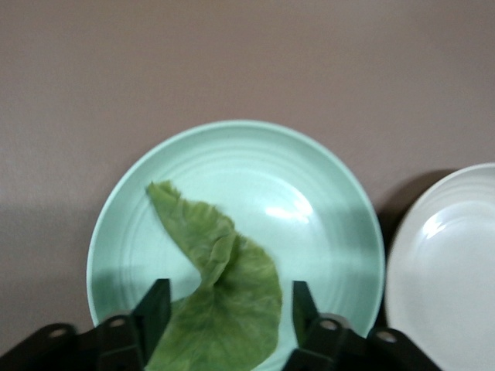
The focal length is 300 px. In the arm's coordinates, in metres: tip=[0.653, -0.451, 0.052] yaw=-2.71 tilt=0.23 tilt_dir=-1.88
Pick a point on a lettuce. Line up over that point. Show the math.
Lettuce: at (220, 294)
Where the gripper would land: (226, 286)
Offset right in the image ≈ -0.004 m
Offset up in the image ≈ -0.005 m
Image right, in the arm's axes = (cos(yaw), sin(yaw)) = (cos(-2.71), sin(-2.71)) = (-0.908, -0.418)
Image up, in the arm's axes = (-sin(yaw), cos(yaw)) = (0.418, -0.908)
Move = offset right · image right + offset up · image up = -0.004 · (-0.908, -0.418) + (-0.005) · (0.418, -0.908) = (0.002, 0.006) m
Goal = tip + move = (0.653, -0.451) + (0.002, 0.006) = (0.655, -0.445) m
Distance to move = √(0.002² + 0.006²) = 0.006 m
Lined up to begin with (within 0.02 m)? 0.006 < 0.02, so yes
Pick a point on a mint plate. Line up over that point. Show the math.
Mint plate: at (309, 193)
Where the gripper would land: (226, 286)
Offset right in the image ≈ 0.062 m
Offset up in the image ≈ 0.062 m
Image right, in the arm's axes = (cos(yaw), sin(yaw)) = (cos(-2.71), sin(-2.71)) = (-0.908, -0.418)
Image up, in the arm's axes = (-sin(yaw), cos(yaw)) = (0.418, -0.908)
Move = offset right · image right + offset up · image up = 0.062 · (-0.908, -0.418) + 0.062 · (0.418, -0.908) = (-0.030, -0.082) m
Goal = tip + move = (0.653, -0.451) + (-0.030, -0.082) = (0.623, -0.533) m
Distance to move = √((-0.030)² + (-0.082)²) = 0.087 m
Lined up to begin with (within 0.02 m)? 0.087 ≥ 0.02, so no
